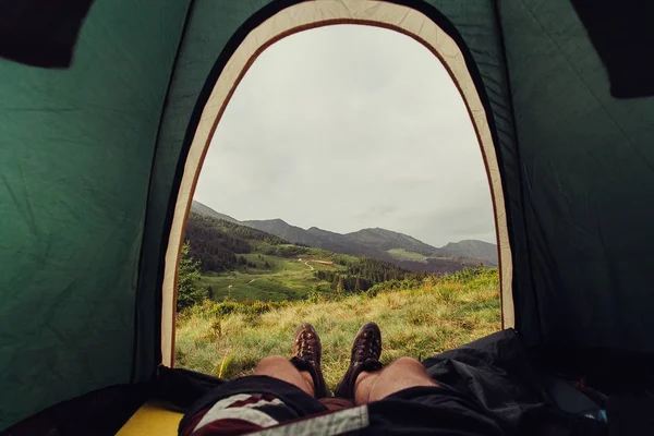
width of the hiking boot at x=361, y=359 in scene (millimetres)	107
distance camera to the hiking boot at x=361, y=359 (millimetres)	1466
